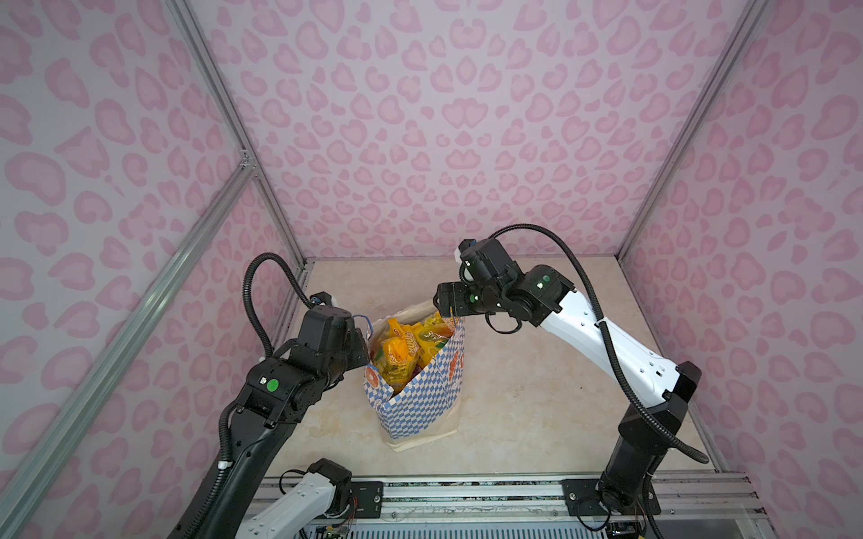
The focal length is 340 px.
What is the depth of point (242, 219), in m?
0.935
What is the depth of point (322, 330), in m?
0.463
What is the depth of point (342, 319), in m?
0.488
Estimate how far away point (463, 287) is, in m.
0.634
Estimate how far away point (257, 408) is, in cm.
41.1
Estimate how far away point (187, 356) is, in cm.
74.7
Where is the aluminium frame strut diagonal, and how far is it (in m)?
(200, 224), 0.750 m
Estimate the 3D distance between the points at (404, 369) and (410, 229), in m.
0.590
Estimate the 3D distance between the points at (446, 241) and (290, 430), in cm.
88.5
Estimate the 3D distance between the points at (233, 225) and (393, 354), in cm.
58.4
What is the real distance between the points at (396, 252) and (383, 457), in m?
0.692
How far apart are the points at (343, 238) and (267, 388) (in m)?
0.838
